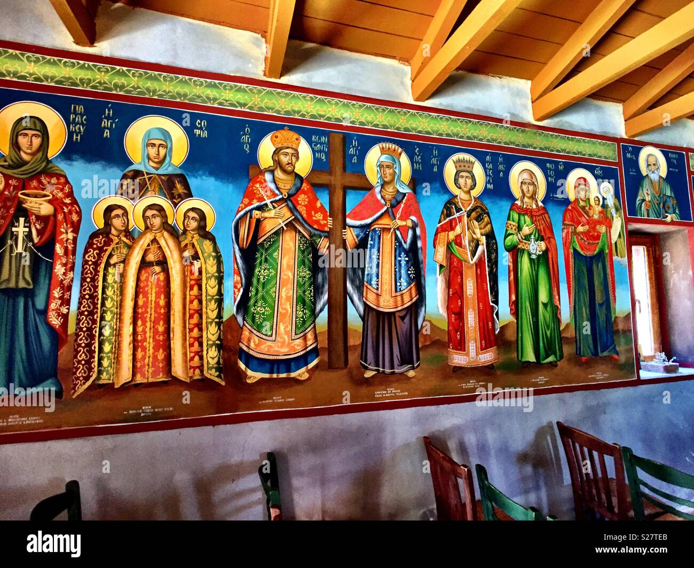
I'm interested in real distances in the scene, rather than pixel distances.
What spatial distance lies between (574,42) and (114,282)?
3.70m

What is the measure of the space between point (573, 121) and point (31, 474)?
4.92 m

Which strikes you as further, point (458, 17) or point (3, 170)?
point (458, 17)

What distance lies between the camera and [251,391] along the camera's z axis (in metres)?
2.47

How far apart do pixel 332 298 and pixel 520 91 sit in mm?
2597

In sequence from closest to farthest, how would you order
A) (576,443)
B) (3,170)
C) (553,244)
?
(3,170) < (576,443) < (553,244)

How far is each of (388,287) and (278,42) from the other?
5.89 ft

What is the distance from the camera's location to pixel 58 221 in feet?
7.34

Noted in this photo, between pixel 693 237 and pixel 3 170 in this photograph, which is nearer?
pixel 3 170

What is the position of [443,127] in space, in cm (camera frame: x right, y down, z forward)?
(80, -129, 312)

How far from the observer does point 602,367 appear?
3363 millimetres

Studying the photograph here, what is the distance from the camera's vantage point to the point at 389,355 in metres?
2.77

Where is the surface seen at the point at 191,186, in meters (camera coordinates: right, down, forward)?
(-1.02, -0.64, 2.48)

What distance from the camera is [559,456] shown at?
3086 mm

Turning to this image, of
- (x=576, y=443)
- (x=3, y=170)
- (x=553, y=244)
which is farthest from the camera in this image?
(x=553, y=244)

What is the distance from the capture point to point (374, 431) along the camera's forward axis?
268 centimetres

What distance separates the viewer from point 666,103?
11.9 ft

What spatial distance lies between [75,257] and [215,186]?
0.93 metres

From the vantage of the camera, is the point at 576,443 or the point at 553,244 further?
the point at 553,244

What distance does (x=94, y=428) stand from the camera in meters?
2.18

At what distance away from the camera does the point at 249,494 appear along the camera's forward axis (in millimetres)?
2398

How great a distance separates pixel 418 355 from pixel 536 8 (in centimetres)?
265

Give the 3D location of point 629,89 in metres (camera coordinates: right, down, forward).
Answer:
(2.70, -1.86, 3.62)
